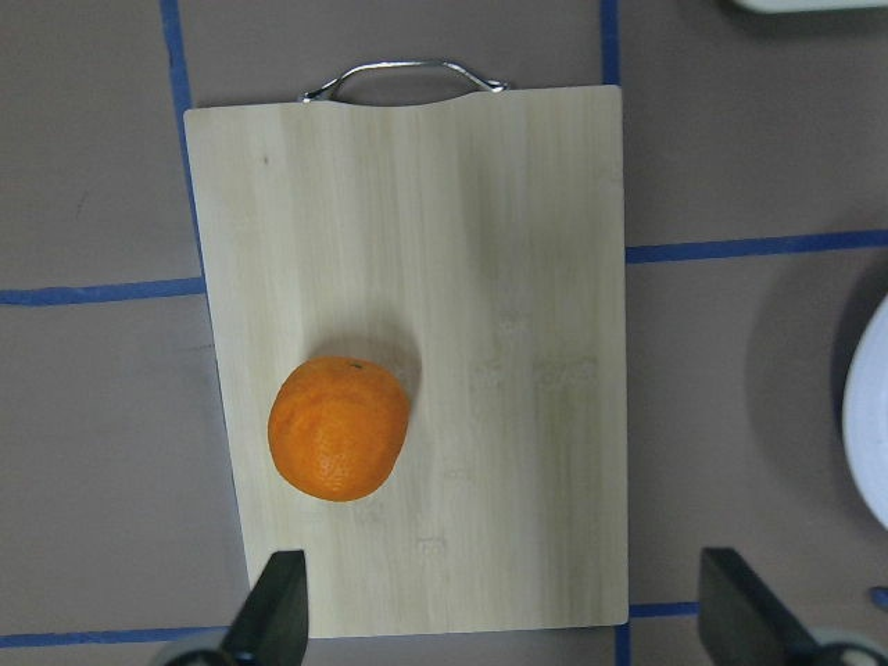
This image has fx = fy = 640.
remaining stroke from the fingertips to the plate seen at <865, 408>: 18.6 centimetres
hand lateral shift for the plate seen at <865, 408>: 21.3 centimetres right
